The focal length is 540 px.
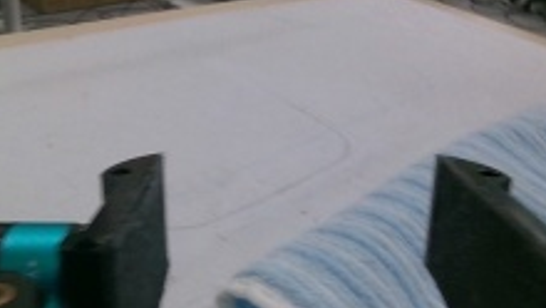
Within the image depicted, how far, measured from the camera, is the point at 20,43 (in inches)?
14.89

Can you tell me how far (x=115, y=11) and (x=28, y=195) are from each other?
2.266m

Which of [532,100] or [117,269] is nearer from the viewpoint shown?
[117,269]

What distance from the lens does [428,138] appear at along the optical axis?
0.339m

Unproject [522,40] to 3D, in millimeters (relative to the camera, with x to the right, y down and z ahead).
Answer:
(247, -112, 550)

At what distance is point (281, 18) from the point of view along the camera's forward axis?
1.653 ft

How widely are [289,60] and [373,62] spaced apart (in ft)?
0.234

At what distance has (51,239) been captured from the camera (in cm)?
7.6

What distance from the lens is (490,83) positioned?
43.5 centimetres

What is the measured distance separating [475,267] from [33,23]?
2.318 meters

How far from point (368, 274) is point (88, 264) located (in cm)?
13.3

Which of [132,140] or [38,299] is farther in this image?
[132,140]

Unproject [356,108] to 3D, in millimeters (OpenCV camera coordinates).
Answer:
(55, -30, 363)

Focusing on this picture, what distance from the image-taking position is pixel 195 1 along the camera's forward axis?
2.501 m

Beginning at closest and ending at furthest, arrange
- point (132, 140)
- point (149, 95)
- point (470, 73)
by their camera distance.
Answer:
point (132, 140)
point (149, 95)
point (470, 73)

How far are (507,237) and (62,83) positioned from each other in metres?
0.309

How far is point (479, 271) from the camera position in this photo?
0.287 ft

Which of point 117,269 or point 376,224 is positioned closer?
point 117,269

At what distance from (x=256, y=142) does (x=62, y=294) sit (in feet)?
0.775

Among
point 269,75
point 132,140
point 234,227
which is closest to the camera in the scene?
point 234,227

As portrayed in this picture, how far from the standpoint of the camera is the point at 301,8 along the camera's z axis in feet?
1.784

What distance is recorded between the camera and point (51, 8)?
2.243 metres

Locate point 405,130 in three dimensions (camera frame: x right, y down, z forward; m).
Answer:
(0.083, -0.014, 0.344)
